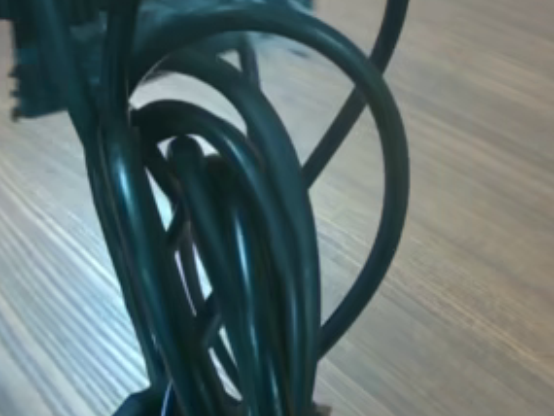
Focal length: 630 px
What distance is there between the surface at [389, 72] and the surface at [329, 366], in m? Roughly 0.295 metres.
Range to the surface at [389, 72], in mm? Roughly 605 millimetres.
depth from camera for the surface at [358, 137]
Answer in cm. Roughly 56.7 centimetres.
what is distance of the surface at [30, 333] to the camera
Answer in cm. Roughly 51.4 centimetres.
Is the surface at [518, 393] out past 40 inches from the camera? No.
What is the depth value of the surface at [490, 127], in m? Roughly 0.547 metres.
